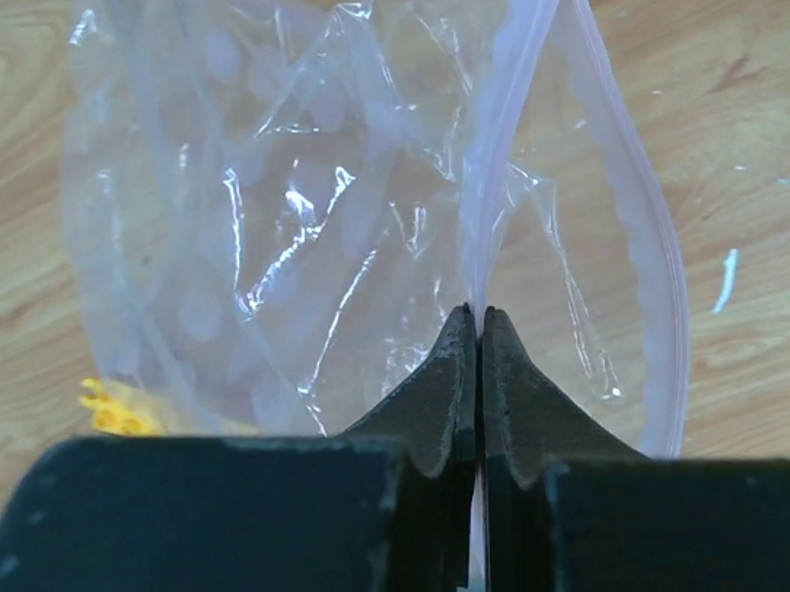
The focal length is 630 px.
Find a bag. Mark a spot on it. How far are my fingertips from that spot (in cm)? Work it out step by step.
Where the fingertips would meet: pixel (480, 322), depth ≈ 14.9 cm
Bag: pixel (360, 165), depth ≈ 31.3 cm
Forward = object depth - fingertip depth = 31.3 - 14.9 = 16.4 cm
Right of the fingertips ≈ -6.1 cm
Down from the fingertips ≈ -5.8 cm
Straight-line distance = √(forward² + right² + down²) = √(16.4² + (-6.1)² + (-5.8)²) = 18.4 cm
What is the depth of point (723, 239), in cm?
31.0
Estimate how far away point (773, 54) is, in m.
0.293
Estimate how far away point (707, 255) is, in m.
0.312
